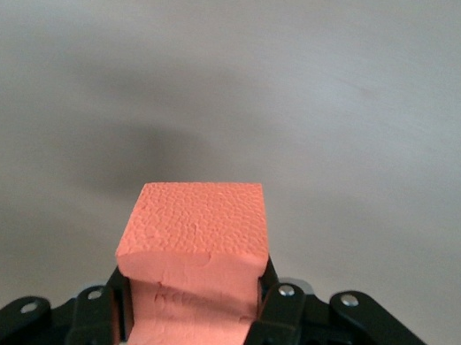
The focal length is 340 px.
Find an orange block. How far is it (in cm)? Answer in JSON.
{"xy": [192, 253], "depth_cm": 11.9}
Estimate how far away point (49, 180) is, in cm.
33.6
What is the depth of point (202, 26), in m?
0.300
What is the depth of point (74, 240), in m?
0.345
